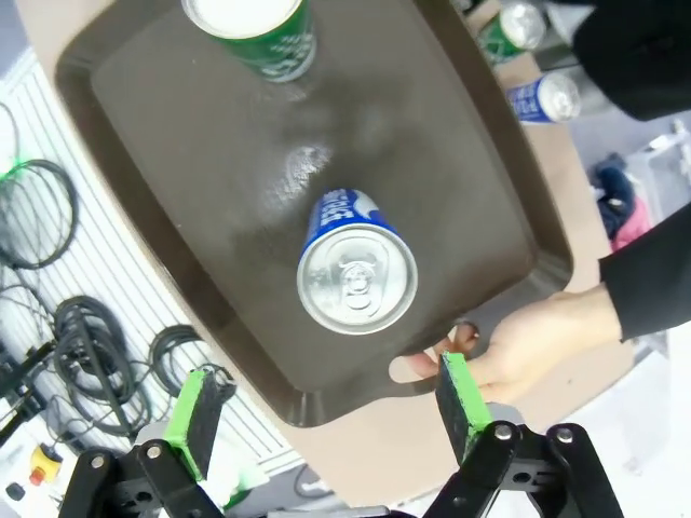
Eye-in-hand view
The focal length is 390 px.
Input: How far from the camera would you say the surface at (x=365, y=460) is in mm?
Output: 603 millimeters.
Input: How far from the camera would you say the surface at (x=92, y=307) is in mm?
Output: 649 millimeters.
Input: How far from the camera would you say the surface at (x=664, y=346) is in mm?
Output: 750 millimeters.
Input: How far from the camera would you say the surface at (x=538, y=462) is in mm?
Output: 90 millimeters.
Input: How far from the camera would you say the surface at (x=65, y=141) is in mm?
Output: 569 millimeters.
Input: How far from the camera would you say the surface at (x=543, y=32) is in mm?
Output: 310 millimeters.
Input: Where along the depth axis is the surface at (x=137, y=377), counting from the camera in mm?
Output: 701 millimeters.
